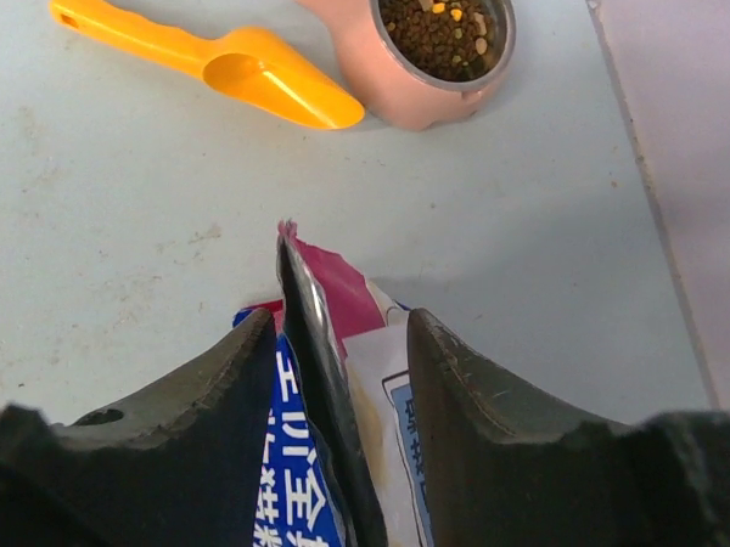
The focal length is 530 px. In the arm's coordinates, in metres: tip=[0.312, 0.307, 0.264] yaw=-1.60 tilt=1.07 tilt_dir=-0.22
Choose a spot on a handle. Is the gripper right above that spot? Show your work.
Handle: pixel (167, 45)
Spot straight below the gripper: (336, 319)
Offset right in the image ≈ -0.054 m
Offset up in the image ≈ 0.198 m
Image right, in the arm's axes = (cos(yaw), sin(yaw)) = (cos(-1.60), sin(-1.60)) = (-0.029, -1.000)
Image up, in the arm's axes = (-sin(yaw), cos(yaw)) = (1.000, -0.029)
Move = offset right × image right + offset up × image up = -0.054 × (-0.029, -1.000) + 0.198 × (1.000, -0.029) = (0.200, 0.048) m
Goal = tip + move = (0.312, 0.307) + (0.200, 0.048) = (0.512, 0.355) m
Length of the move = √(0.200² + 0.048²) = 0.206 m
Lined up (within 0.02 m)? 0.206 ≥ 0.02, so no
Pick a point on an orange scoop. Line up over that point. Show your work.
Orange scoop: pixel (248, 66)
Spot straight below the gripper: (336, 319)
Offset right in the image ≈ 0.002 m
Offset up in the image ≈ 0.188 m
Image right, in the arm's axes = (cos(yaw), sin(yaw)) = (cos(-1.60), sin(-1.60)) = (-0.029, -1.000)
Image up, in the arm's axes = (-sin(yaw), cos(yaw)) = (1.000, -0.029)
Move = offset right × image right + offset up × image up = 0.002 × (-0.029, -1.000) + 0.188 × (1.000, -0.029) = (0.188, -0.007) m
Goal = tip + move = (0.312, 0.307) + (0.188, -0.007) = (0.500, 0.300) m
Length of the move = √(0.188² + (-0.007)²) = 0.188 m
Lined up before moving (within 0.02 m)? 0.188 ≥ 0.02, so no
